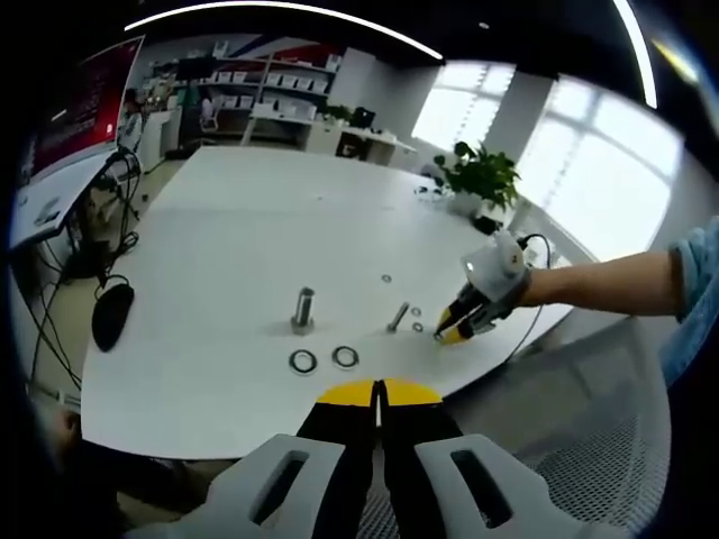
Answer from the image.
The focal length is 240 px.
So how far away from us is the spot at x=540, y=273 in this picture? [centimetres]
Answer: about 27.2 cm
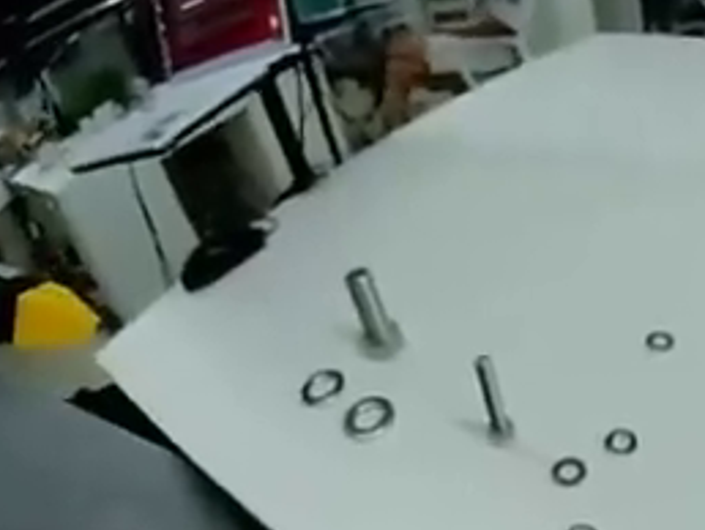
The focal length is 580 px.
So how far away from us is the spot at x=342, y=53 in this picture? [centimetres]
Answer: about 305.2 cm
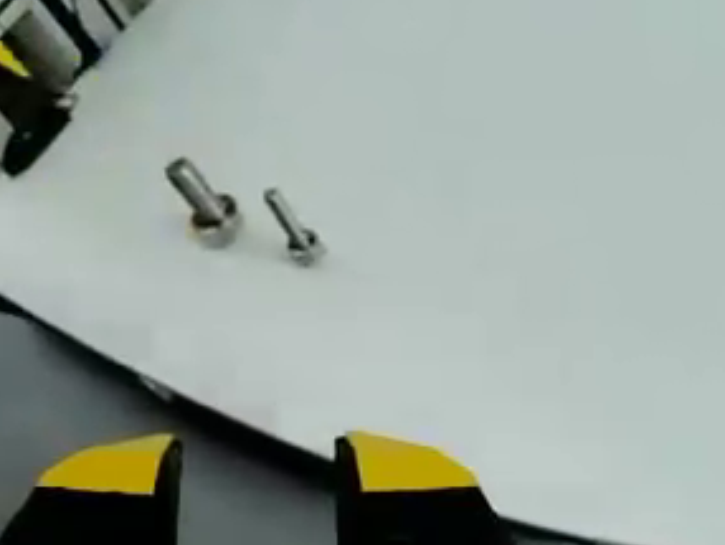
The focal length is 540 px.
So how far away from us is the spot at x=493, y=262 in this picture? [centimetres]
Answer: about 29.8 cm
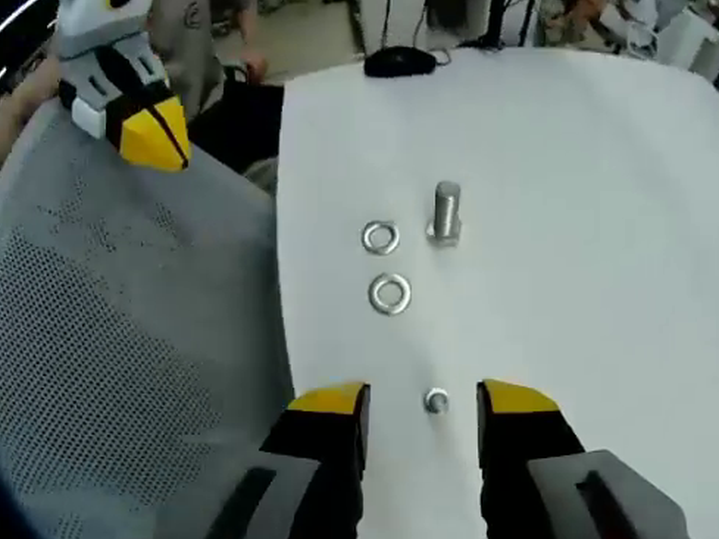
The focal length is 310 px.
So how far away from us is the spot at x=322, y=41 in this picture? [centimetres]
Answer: about 212.0 cm
